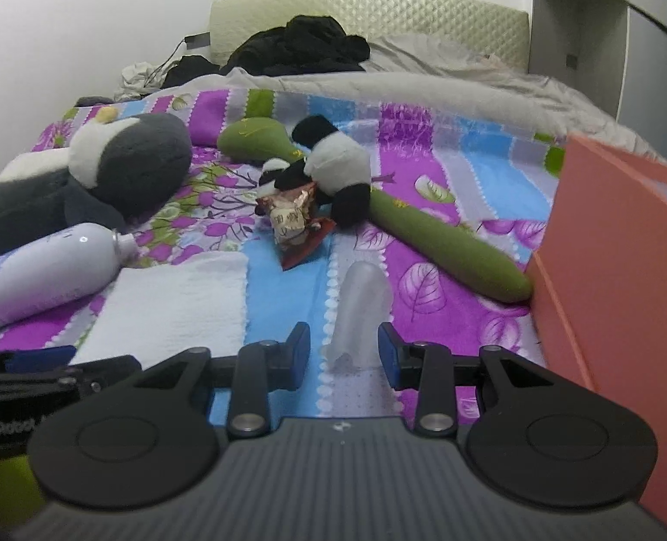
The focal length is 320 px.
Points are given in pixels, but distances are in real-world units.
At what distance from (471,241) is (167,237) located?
0.261 meters

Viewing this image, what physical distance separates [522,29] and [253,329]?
207.1cm

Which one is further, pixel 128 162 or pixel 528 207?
pixel 528 207

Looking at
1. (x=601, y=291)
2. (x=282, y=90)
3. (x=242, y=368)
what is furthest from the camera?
(x=282, y=90)

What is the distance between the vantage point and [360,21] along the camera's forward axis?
4.435ft

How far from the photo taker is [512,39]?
1255 mm

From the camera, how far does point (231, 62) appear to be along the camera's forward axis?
77.7cm

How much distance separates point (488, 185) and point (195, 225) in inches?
12.89

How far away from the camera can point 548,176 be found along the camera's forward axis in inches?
14.76

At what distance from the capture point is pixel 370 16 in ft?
4.359

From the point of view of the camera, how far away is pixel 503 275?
202 millimetres

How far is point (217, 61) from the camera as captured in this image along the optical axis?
1.514m

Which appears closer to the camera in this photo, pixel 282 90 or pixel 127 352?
pixel 127 352

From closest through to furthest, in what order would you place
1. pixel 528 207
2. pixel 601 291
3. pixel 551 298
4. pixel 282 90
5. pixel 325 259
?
pixel 601 291 < pixel 551 298 < pixel 325 259 < pixel 528 207 < pixel 282 90

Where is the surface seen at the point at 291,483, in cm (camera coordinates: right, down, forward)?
(-0.8, 3.7, 4.7)

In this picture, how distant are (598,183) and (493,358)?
0.109 metres

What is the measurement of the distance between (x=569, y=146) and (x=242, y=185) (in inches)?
12.55

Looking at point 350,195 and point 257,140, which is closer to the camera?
point 350,195

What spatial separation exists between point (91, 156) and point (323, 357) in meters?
0.297

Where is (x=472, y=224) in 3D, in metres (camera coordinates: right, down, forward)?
(0.128, -0.042, 0.277)

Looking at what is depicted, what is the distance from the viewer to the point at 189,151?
0.318m

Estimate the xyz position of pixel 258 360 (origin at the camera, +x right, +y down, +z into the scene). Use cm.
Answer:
(-2.3, 2.8, 9.4)

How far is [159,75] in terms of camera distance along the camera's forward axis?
1334mm
